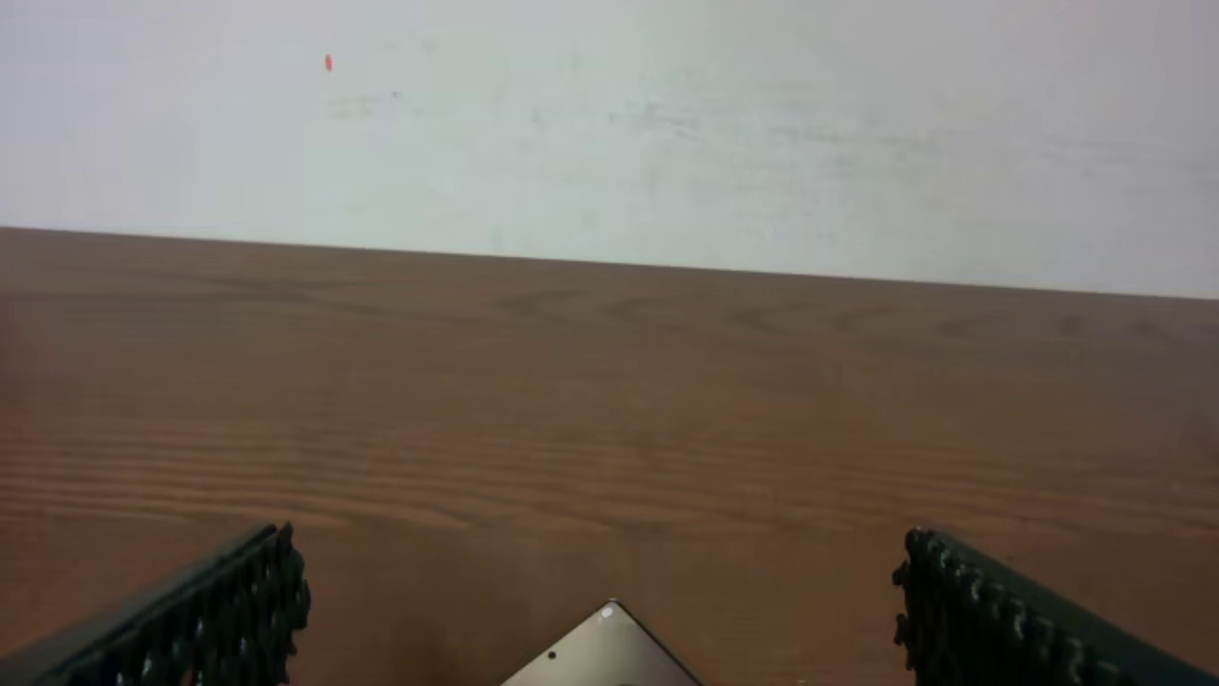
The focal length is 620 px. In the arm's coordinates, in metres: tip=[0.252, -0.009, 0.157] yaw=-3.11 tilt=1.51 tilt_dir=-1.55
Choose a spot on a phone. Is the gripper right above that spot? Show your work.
Phone: at (606, 654)
Going straight down, the gripper lands: below the picture
Offset right in the picture: about 0.014 m
Offset up in the picture: about 0.092 m
Picture right, in the arm's axes = (cos(yaw), sin(yaw)) = (cos(-3.11), sin(-3.11)) = (-1.000, -0.032)
Picture up, in the arm's axes = (-sin(yaw), cos(yaw)) = (0.032, -1.000)
Move = offset right * picture right + offset up * picture up = 0.014 * (-1.000, -0.032) + 0.092 * (0.032, -1.000) = (-0.011, -0.092) m
Goal = tip + move = (0.252, -0.009) + (-0.011, -0.092) = (0.241, -0.101) m
Length of the move = sqrt((-0.011)^2 + (-0.092)^2) = 0.093 m
Lined up (within 0.02 m)? 0.093 >= 0.02, so no
